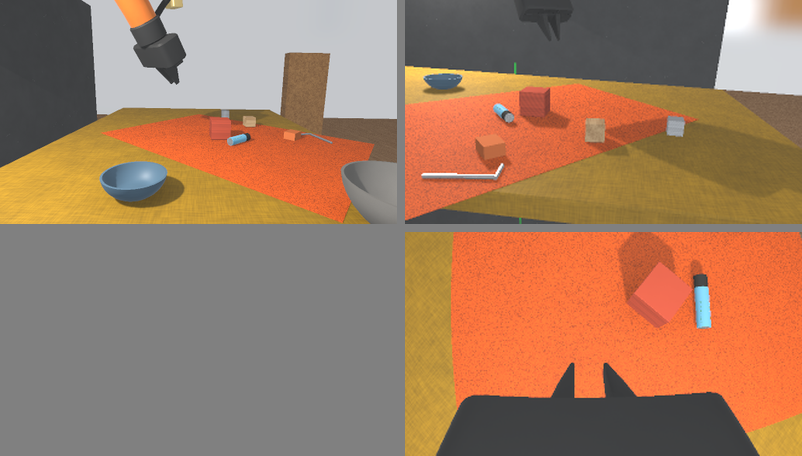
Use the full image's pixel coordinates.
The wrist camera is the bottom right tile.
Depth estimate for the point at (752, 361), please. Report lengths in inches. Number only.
12.7
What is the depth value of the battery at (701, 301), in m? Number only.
0.305
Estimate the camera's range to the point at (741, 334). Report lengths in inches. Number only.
12.8
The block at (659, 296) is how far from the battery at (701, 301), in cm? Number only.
7.0
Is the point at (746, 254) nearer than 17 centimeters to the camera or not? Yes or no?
No.
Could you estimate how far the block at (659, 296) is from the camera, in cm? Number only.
27.0
